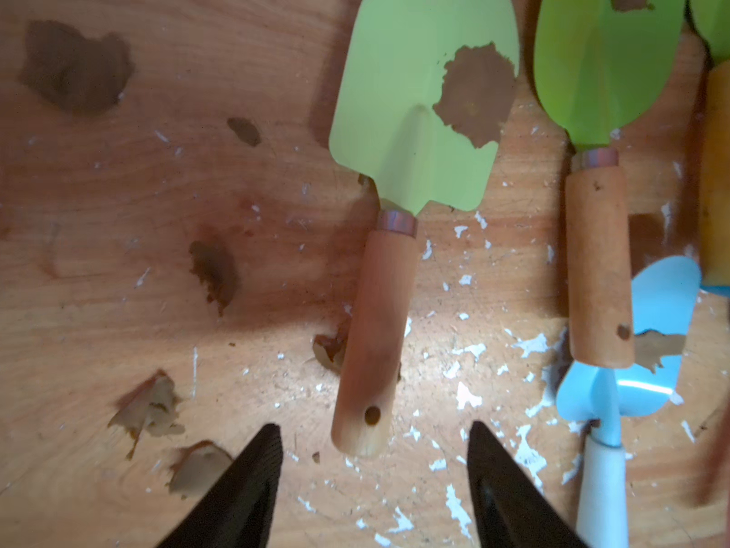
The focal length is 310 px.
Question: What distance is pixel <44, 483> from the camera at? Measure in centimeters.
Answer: 13.5 cm

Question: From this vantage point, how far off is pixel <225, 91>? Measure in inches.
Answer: 4.6 in

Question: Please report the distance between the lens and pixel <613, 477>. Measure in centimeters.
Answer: 16.2 cm

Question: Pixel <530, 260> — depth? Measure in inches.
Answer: 5.9 in

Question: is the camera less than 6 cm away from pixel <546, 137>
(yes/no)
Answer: No

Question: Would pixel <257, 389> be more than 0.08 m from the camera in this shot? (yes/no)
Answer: Yes

